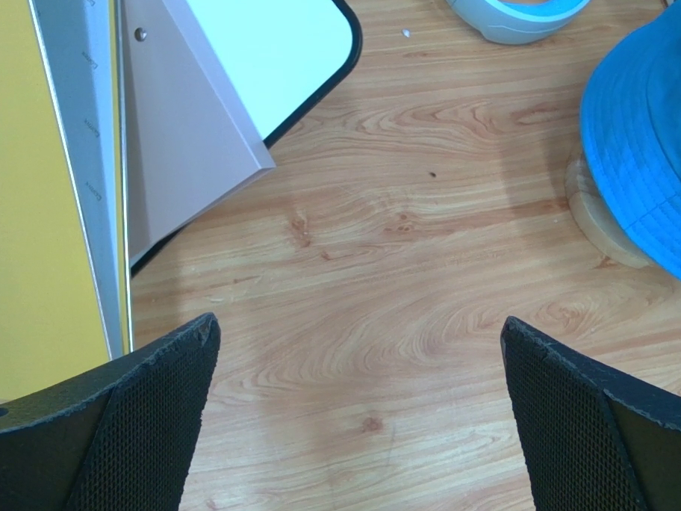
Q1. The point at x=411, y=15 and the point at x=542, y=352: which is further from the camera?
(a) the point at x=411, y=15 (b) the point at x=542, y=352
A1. a

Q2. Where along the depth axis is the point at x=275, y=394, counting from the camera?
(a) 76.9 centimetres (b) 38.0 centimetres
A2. b

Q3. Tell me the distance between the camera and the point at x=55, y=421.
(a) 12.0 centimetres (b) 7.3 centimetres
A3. b

